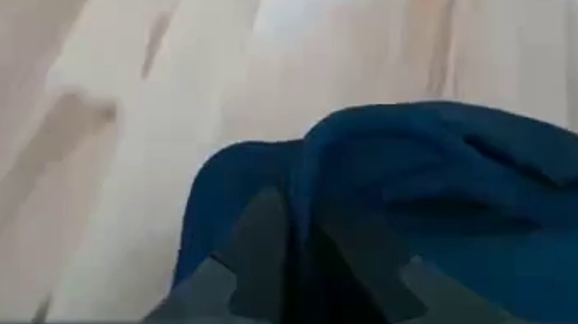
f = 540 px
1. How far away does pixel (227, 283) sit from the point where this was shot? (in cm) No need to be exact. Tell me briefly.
Pixel (227, 283) sits 7 cm from the camera.
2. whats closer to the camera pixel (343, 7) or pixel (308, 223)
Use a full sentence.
When pixel (343, 7) and pixel (308, 223) are compared by distance to the camera, the closer is pixel (308, 223).
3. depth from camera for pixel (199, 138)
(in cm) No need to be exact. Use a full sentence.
In this image, the depth of pixel (199, 138) is roughly 27 cm.
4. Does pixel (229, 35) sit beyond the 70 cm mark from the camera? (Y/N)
N
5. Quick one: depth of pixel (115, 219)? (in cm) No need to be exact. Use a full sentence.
As far as I can tell, pixel (115, 219) is 24 cm from the camera.
